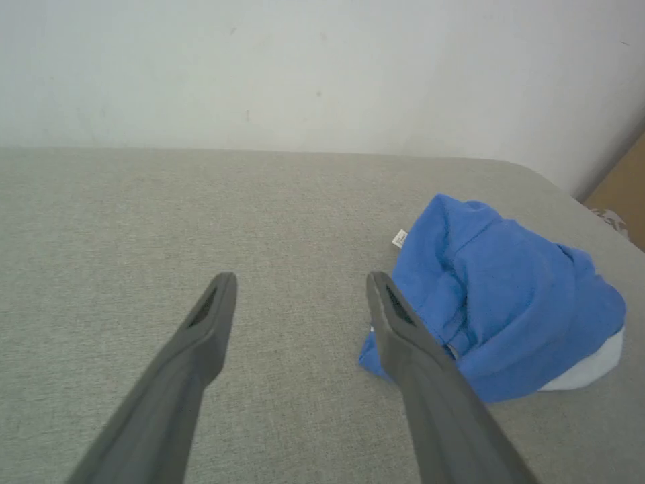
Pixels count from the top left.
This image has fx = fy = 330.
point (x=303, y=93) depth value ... 23.0 inches
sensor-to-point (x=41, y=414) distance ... 7.2 inches
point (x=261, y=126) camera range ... 23.8 inches
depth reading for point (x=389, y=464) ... 8.5 inches
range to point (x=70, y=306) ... 9.0 inches
